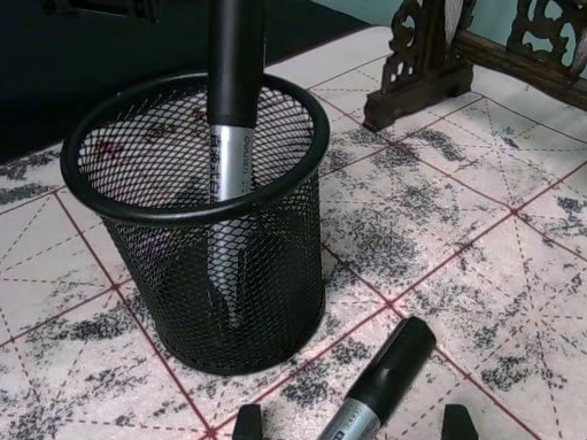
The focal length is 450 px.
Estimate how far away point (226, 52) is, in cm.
14.1
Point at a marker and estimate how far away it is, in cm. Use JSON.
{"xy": [363, 411], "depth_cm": 16.9}
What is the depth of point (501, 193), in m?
0.272
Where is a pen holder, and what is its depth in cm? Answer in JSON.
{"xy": [239, 288], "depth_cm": 15.6}
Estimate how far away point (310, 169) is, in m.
0.141
